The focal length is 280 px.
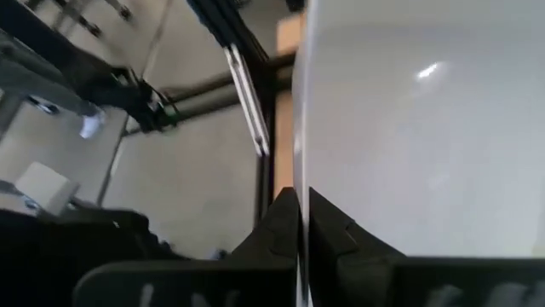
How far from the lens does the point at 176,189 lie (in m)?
1.392

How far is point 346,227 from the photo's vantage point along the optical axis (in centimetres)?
7.0

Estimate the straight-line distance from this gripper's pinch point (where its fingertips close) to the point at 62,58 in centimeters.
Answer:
44.2

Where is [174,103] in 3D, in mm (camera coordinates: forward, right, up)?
(569, -202, 106)

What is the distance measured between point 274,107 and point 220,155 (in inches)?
37.84

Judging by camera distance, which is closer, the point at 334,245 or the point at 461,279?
the point at 461,279

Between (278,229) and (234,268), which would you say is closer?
(234,268)

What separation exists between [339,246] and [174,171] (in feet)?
4.937

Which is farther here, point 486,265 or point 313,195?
point 313,195

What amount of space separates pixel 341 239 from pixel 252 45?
0.408 m

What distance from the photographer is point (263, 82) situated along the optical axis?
45.5 cm

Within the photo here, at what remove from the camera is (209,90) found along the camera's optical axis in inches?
21.53

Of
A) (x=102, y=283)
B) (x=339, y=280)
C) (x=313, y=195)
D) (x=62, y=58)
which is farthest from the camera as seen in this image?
(x=62, y=58)

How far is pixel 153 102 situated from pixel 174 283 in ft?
1.877

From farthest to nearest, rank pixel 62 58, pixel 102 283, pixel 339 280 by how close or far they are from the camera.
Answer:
pixel 62 58, pixel 339 280, pixel 102 283

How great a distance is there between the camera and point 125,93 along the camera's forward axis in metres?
0.471

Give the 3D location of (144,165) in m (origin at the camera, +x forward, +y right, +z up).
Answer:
(1.607, -0.753, -0.066)

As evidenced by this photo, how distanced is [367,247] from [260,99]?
1.324 feet

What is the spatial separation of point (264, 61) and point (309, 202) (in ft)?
1.385

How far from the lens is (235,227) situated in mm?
1127

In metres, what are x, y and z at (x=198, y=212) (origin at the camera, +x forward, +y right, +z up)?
(1.254, -0.335, -0.266)

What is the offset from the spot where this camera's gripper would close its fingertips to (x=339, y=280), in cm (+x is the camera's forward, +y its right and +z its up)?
(-5.1, 0.4, -0.9)

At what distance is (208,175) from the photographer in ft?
4.420

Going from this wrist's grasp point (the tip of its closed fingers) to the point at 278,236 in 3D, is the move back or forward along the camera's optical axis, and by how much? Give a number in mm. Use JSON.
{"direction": "back", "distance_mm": 45}

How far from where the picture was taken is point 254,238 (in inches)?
2.52

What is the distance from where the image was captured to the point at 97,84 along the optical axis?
1.391ft

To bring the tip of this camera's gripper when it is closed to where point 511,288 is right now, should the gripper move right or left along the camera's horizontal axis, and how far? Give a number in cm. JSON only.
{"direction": "right", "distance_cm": 1.9}
